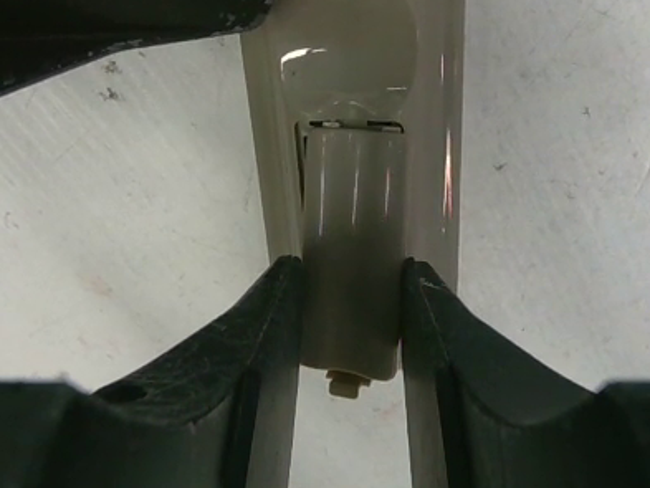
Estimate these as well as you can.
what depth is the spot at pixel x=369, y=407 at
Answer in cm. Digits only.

22.0

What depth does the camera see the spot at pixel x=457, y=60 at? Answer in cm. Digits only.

14.5

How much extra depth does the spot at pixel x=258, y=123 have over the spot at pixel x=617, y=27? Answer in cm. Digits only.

2.2

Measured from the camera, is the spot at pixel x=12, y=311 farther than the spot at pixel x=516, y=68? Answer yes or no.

Yes.

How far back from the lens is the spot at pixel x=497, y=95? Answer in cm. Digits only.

15.2

